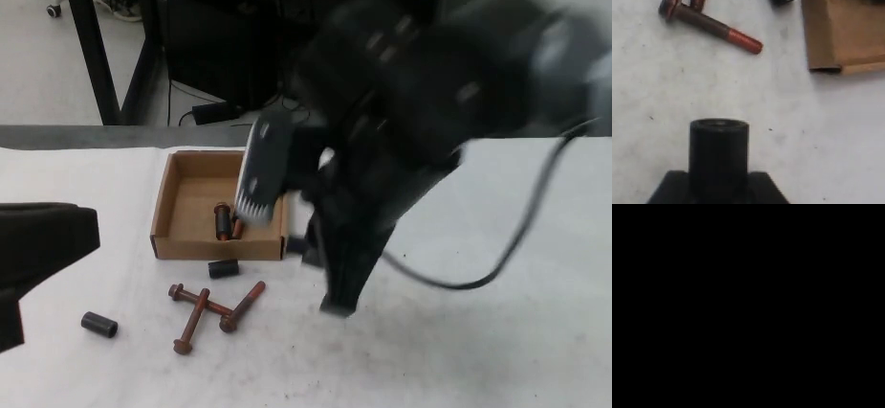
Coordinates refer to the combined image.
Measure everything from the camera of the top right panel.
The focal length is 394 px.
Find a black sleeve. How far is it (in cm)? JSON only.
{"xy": [717, 148], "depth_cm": 10.9}
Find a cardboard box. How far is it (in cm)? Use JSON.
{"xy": [880, 28], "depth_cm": 29.7}
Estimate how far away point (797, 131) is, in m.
0.285
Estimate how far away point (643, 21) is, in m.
0.253
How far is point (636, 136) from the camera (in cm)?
25.5
